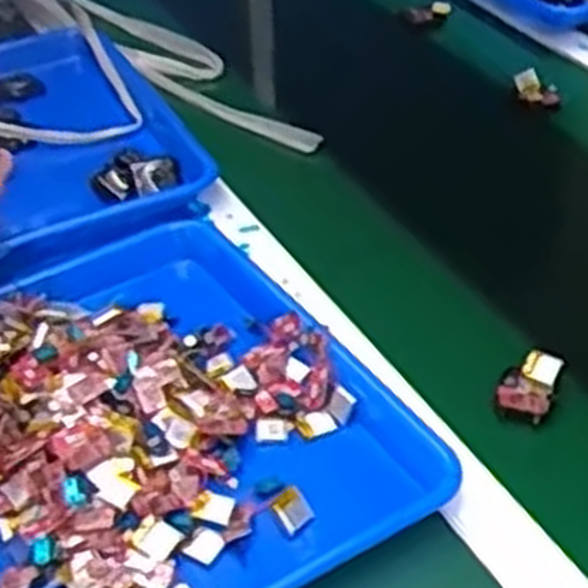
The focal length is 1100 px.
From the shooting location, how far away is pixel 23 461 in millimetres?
636

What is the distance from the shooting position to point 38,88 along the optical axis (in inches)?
40.81

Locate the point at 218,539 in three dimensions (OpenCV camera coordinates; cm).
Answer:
(-4.1, 13.4, 60.9)

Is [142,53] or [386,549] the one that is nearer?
[386,549]

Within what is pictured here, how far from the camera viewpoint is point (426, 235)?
2.951 feet

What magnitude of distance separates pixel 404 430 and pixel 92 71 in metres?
0.544

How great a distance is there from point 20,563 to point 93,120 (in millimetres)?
492

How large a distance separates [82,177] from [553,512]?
1.557ft

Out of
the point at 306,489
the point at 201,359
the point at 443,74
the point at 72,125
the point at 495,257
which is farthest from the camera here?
the point at 443,74

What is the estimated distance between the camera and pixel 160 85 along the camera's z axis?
105.5cm

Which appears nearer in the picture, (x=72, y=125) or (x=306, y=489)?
(x=306, y=489)

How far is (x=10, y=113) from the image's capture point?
39.31 inches

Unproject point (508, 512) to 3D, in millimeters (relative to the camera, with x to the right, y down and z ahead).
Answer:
(123, 126, 626)

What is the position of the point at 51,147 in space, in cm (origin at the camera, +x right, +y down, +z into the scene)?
(-20.6, -12.5, 96.5)

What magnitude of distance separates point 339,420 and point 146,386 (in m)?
0.121

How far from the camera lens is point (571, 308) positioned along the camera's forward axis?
0.848 meters

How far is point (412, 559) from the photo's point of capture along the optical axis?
583 millimetres

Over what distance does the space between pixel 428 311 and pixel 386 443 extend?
232mm

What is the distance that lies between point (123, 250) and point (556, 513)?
1.228ft

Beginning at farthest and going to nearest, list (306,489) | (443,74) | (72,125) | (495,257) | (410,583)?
(443,74)
(72,125)
(495,257)
(306,489)
(410,583)

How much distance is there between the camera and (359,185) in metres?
0.917

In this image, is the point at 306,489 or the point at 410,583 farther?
the point at 306,489

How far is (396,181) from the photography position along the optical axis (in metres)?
0.916
